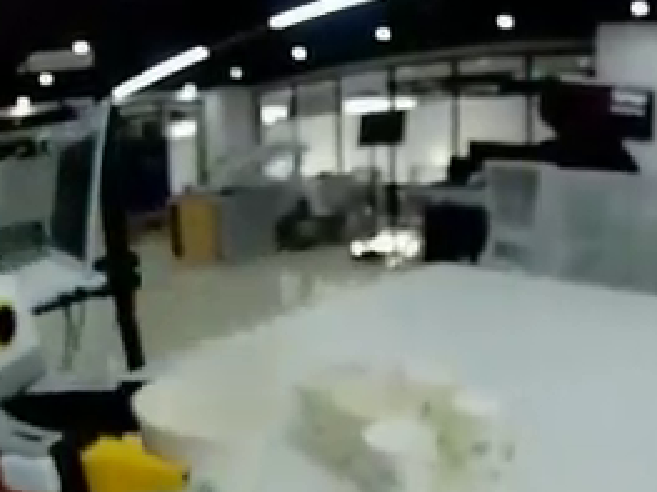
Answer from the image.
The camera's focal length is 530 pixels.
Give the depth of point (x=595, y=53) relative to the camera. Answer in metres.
About 4.65 m.
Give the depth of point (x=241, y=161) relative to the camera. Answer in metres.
About 6.06 m.
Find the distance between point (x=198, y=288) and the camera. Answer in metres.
About 4.68 m.
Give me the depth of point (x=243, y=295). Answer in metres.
About 4.30 m.
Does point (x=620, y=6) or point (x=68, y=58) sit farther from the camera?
Point (x=68, y=58).
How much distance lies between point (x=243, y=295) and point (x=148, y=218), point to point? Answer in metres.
About 2.45 m.
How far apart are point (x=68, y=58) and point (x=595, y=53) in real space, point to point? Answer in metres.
About 5.45 m.
